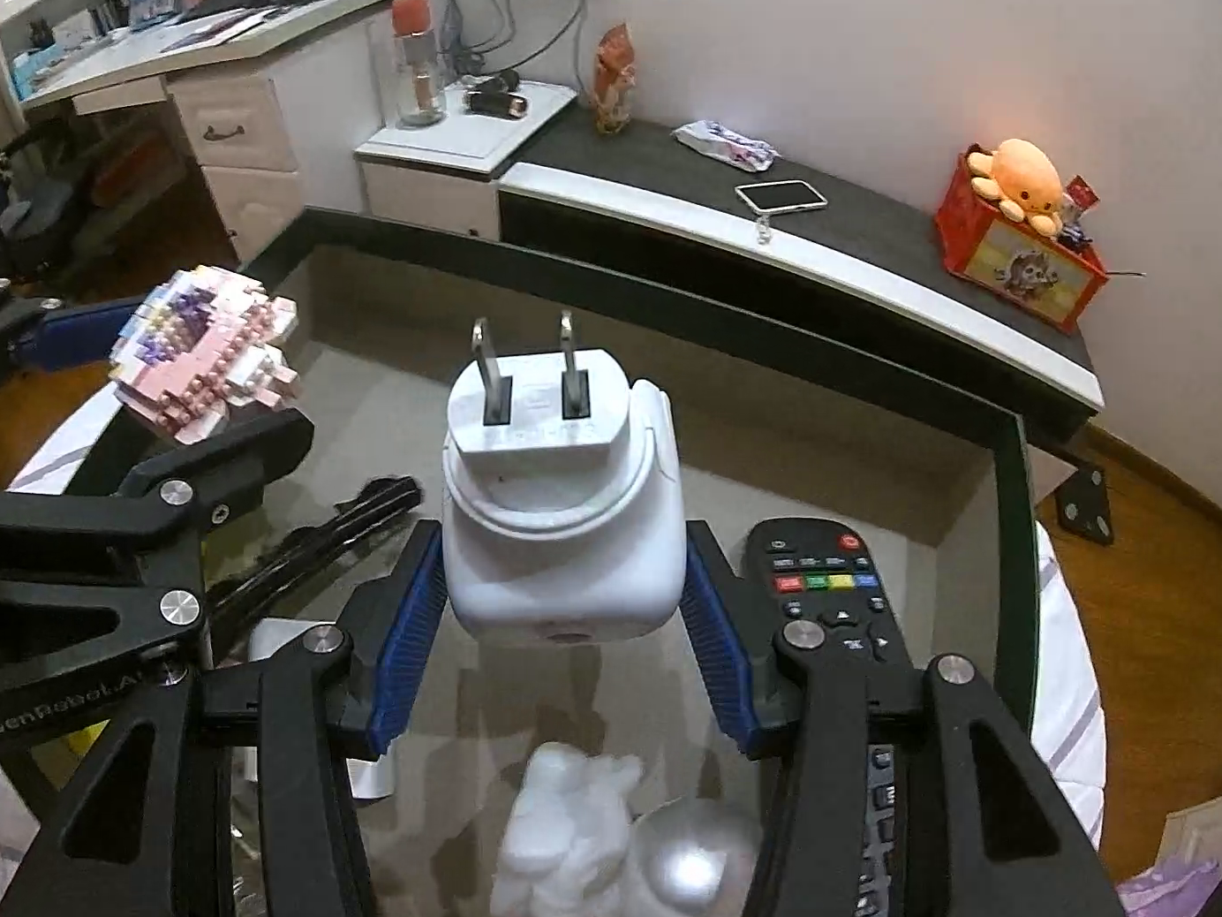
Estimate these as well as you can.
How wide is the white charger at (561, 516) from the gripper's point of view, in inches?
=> 1.7in
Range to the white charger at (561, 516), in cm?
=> 8.6cm
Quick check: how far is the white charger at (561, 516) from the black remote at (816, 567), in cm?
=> 10.2cm
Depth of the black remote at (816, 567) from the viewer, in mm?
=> 145mm
